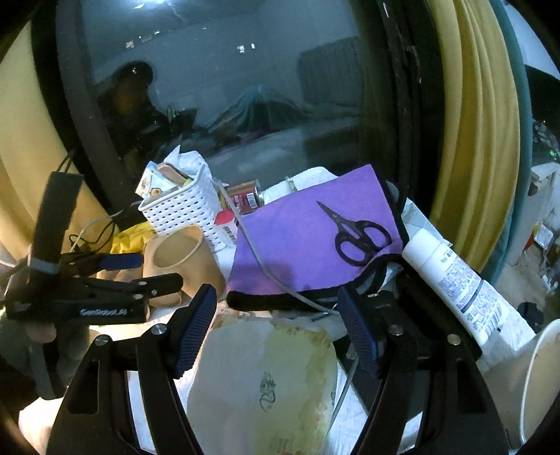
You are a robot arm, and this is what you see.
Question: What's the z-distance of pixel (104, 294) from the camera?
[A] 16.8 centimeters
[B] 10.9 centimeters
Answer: [B]

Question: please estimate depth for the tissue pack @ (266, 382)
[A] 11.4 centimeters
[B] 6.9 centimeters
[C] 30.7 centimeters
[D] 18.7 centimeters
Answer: [A]

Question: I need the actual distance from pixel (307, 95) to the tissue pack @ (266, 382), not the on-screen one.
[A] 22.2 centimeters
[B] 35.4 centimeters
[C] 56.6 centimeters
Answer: [C]

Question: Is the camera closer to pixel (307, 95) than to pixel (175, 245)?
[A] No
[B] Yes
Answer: [A]

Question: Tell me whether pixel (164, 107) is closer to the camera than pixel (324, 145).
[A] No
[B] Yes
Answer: [B]

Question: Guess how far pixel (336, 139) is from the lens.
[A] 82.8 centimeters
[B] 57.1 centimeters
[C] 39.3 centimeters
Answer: [B]

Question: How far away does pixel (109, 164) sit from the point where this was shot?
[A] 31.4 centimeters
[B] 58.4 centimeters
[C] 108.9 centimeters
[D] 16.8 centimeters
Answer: [A]

